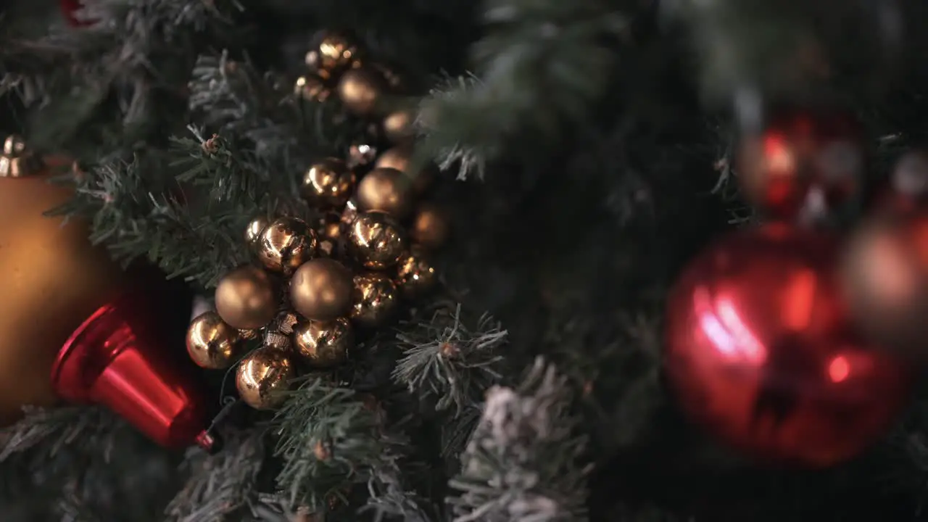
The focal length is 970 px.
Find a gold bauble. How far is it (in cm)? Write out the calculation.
Pixel: (321, 290)
Edge pixels: (296, 310), (347, 268)
Apparent size = sqrt((347 - 296)^2 + (310 - 268)^2) = 66 px
Real size: about 1.9 cm
Distance from the camera = focal length * real size / apparent size = 970 * 1.9 / 66 = 27.9 cm
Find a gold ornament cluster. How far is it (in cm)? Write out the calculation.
Pixel: (325, 257)
Edge pixels: (248, 402), (387, 81)
Apparent size = sqrt((387 - 248)^2 + (402 - 81)^2) = 350 px
Real size: about 10.5 cm
Distance from the camera = focal length * real size / apparent size = 970 * 10.5 / 350 = 29.1 cm
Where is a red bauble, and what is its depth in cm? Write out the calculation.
Pixel: (777, 351)
Edge pixels: (702, 254), (855, 453)
Apparent size = sqrt((855 - 702)^2 + (453 - 254)^2) = 251 px
Real size: about 5.9 cm
Distance from the camera = focal length * real size / apparent size = 970 * 5.9 / 251 = 22.8 cm
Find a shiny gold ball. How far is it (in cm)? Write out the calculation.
Pixel: (246, 298)
Edge pixels: (238, 268), (254, 328)
Apparent size = sqrt((254 - 238)^2 + (328 - 268)^2) = 62 px
Real size: about 1.8 cm
Distance from the camera = focal length * real size / apparent size = 970 * 1.8 / 62 = 28.2 cm
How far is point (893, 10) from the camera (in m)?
0.215
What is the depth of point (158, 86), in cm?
33.6
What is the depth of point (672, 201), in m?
0.335
